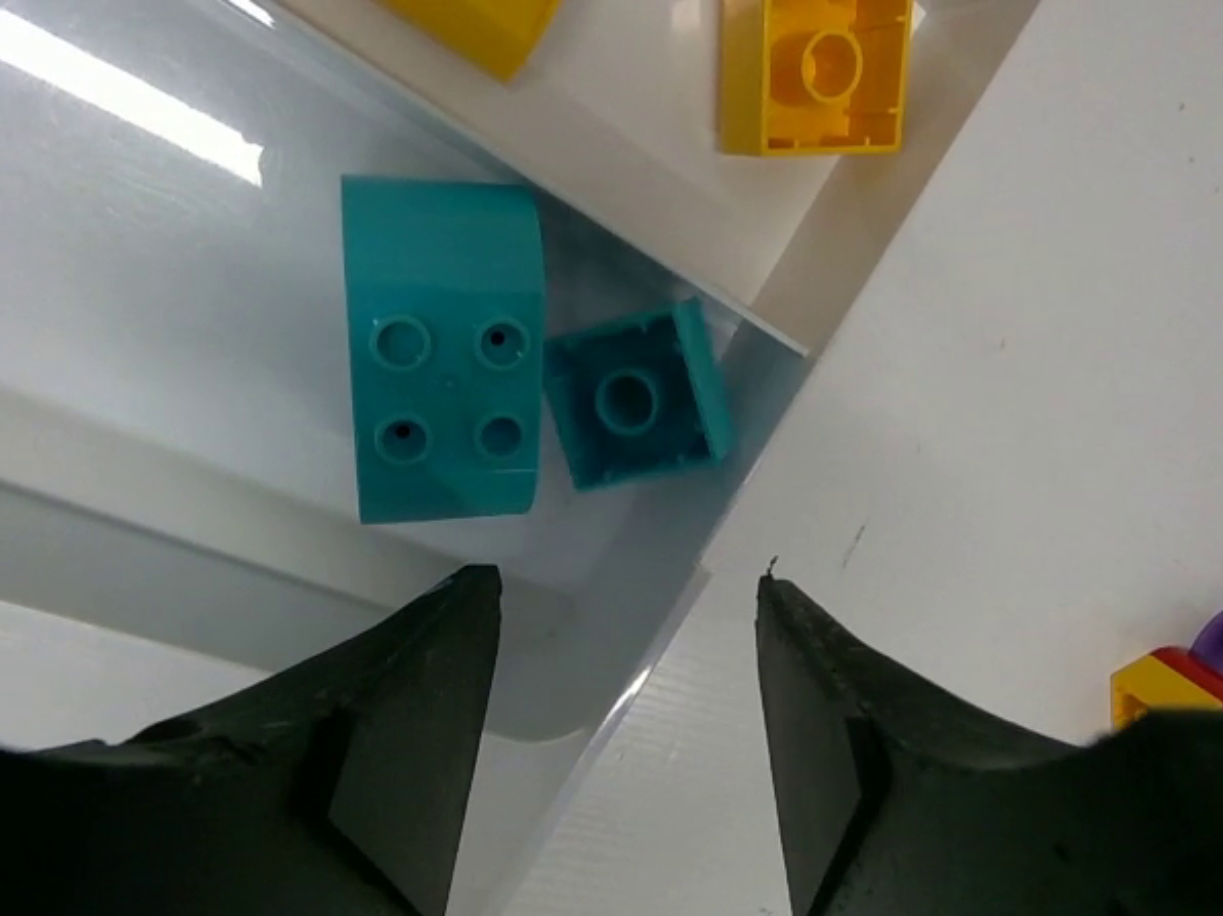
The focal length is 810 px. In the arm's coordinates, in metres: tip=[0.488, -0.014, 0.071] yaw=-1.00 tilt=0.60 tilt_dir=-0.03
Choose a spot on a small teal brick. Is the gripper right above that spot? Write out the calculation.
Small teal brick: pixel (636, 394)
Spot straight below the gripper: (554, 490)
Gap right in the picture ≈ 0.013 m
Gap up in the picture ≈ 0.028 m
Picture right, in the arm's axes = (cos(yaw), sin(yaw)) = (cos(-1.00), sin(-1.00)) = (0.540, -0.841)
Picture up, in the arm's axes = (-sin(yaw), cos(yaw)) = (0.841, 0.540)
Move = gap right × picture right + gap up × picture up = 0.013 × (0.540, -0.841) + 0.028 × (0.841, 0.540) = (0.031, 0.004) m
Target = tip + move = (0.488, -0.014) + (0.031, 0.004) = (0.519, -0.010) m
Distance to move = √(0.031² + 0.004²) = 0.031 m
Lined up (within 0.02 m)? 0.031 ≥ 0.02, so no
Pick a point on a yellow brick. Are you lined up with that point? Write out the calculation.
Yellow brick: pixel (814, 72)
Spot straight below the gripper: (554, 490)
Gap right in the picture ≈ 0.052 m
Gap up in the picture ≈ 0.090 m
Picture right, in the arm's axes = (cos(yaw), sin(yaw)) = (cos(-1.00), sin(-1.00)) = (0.540, -0.841)
Picture up, in the arm's axes = (-sin(yaw), cos(yaw)) = (0.841, 0.540)
Move = gap right × picture right + gap up × picture up = 0.052 × (0.540, -0.841) + 0.090 × (0.841, 0.540) = (0.104, 0.005) m
Target = tip + move = (0.488, -0.014) + (0.104, 0.005) = (0.592, -0.009) m
Distance to move = √(0.104² + 0.005²) = 0.104 m
Lined up (within 0.02 m)? 0.104 ≥ 0.02, so no
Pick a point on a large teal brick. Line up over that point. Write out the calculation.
Large teal brick: pixel (443, 349)
Spot straight below the gripper: (554, 490)
Gap right in the picture ≈ -0.026 m
Gap up in the picture ≈ 0.044 m
Picture right, in the arm's axes = (cos(yaw), sin(yaw)) = (cos(-1.00), sin(-1.00)) = (0.540, -0.841)
Picture up, in the arm's axes = (-sin(yaw), cos(yaw)) = (0.841, 0.540)
Move = gap right × picture right + gap up × picture up = -0.026 × (0.540, -0.841) + 0.044 × (0.841, 0.540) = (0.023, 0.046) m
Target = tip + move = (0.488, -0.014) + (0.023, 0.046) = (0.511, 0.032) m
Distance to move = √(0.023² + 0.046²) = 0.051 m
Lined up before moving (within 0.02 m)? 0.051 ≥ 0.02, so no
